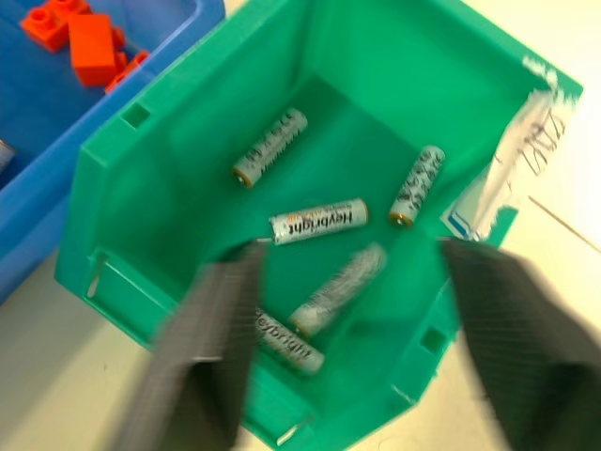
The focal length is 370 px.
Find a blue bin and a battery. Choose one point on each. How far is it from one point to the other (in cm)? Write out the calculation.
Blue bin: at (49, 115), depth ~ 20.6 cm
Battery: at (249, 169), depth ~ 21.0 cm
Difference in the image plane ~ 11.6 cm
Depth difference = 21.0 - 20.6 = 0.4 cm
Distance = sqrt(difference in the image plane**2 + depth difference**2) = sqrt(11.6**2 + 0.4**2) = 11.6 cm
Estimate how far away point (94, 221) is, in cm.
12.7
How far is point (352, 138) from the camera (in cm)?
24.1
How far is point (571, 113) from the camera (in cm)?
15.9
